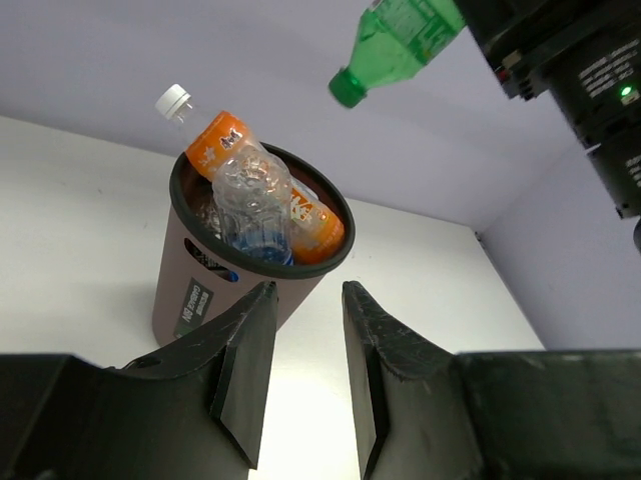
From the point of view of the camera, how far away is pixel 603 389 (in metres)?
0.03

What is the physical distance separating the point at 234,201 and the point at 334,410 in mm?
369

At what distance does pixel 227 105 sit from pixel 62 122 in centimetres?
28.5

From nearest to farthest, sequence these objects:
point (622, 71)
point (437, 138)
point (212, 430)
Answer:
point (212, 430) → point (622, 71) → point (437, 138)

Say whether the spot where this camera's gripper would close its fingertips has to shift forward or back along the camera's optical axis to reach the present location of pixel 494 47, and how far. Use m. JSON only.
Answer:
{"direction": "forward", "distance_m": 0.070}

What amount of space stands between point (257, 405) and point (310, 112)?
0.71 meters

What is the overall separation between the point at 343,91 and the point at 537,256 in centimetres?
86.3

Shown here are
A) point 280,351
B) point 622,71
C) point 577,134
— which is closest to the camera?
point 622,71

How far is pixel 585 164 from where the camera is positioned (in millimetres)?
912

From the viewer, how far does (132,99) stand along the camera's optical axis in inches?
26.36

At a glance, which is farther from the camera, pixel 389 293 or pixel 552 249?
pixel 552 249

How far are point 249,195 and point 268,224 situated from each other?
30 millimetres

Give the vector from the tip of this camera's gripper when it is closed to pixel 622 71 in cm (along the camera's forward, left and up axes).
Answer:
(5.9, -16.7, 11.0)

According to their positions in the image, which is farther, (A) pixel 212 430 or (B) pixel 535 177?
(B) pixel 535 177

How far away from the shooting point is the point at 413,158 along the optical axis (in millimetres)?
887

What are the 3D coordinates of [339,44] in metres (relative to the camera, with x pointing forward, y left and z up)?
(0.670, -0.027, 0.347)

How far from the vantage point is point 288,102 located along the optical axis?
0.73m

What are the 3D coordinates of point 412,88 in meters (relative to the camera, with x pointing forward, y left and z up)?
(0.758, -0.172, 0.306)

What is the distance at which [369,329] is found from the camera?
0.311ft

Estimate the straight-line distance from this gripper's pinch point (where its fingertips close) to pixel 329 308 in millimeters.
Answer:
524

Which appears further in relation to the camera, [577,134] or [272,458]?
[272,458]

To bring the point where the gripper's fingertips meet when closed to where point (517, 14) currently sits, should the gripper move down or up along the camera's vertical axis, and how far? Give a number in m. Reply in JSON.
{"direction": "up", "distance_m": 0.141}

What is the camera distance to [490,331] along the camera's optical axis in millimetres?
826

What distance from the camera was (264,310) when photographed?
4.95 inches

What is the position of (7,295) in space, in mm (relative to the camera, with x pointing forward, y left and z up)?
(453, 370, -58)

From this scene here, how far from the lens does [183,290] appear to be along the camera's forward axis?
388 mm

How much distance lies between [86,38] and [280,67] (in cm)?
30.0
